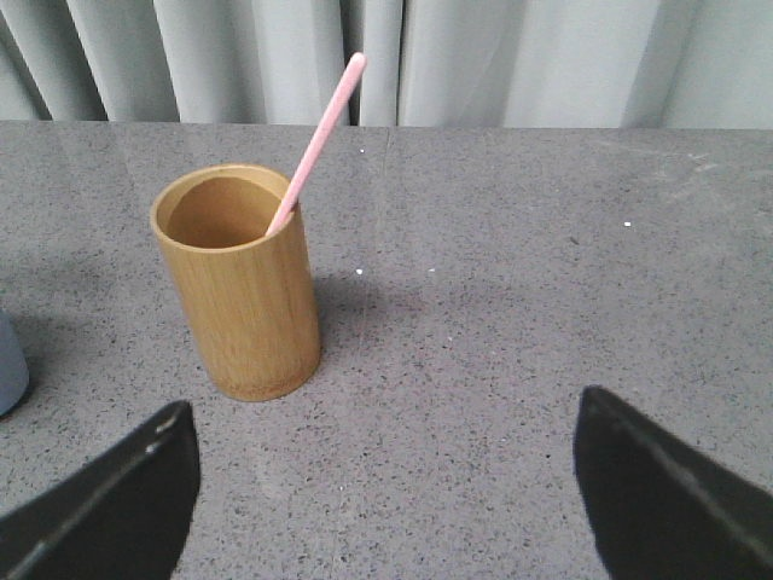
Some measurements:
Question: lateral delta fingertips to the bamboo holder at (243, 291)
Answer: left by 0.078 metres

Question: How far must the end effector move forward until its tips are level with the bamboo holder?
Answer: approx. 0.191 metres

